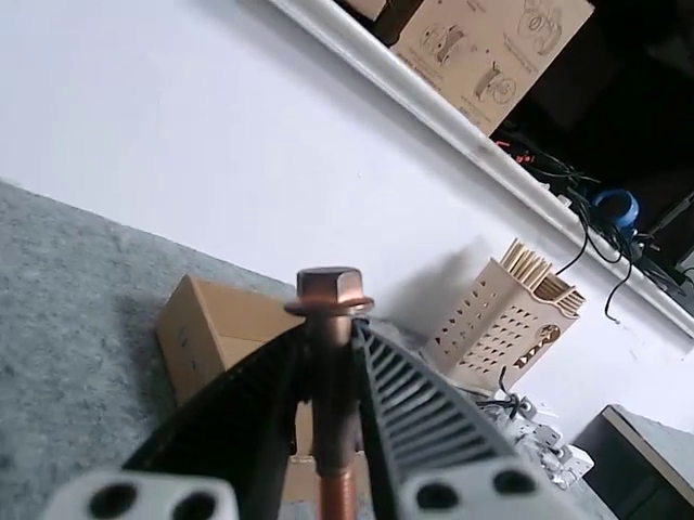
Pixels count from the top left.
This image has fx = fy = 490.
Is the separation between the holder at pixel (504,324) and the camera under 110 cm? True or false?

true

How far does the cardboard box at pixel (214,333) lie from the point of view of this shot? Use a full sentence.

Along the camera's viewing axis, the cardboard box at pixel (214,333) is 30.2 cm out.

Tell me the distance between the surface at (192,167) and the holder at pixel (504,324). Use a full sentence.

The surface at (192,167) and the holder at pixel (504,324) are 39.6 cm apart.

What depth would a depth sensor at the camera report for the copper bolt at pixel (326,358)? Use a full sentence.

The camera's distance to the copper bolt at pixel (326,358) comes out to 11.5 cm.

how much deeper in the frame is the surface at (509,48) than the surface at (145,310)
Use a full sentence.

In this image, the surface at (509,48) is behind the surface at (145,310) by roughly 19.7 cm.

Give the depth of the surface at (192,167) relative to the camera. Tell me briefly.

The surface at (192,167) is at a depth of 45.2 cm.

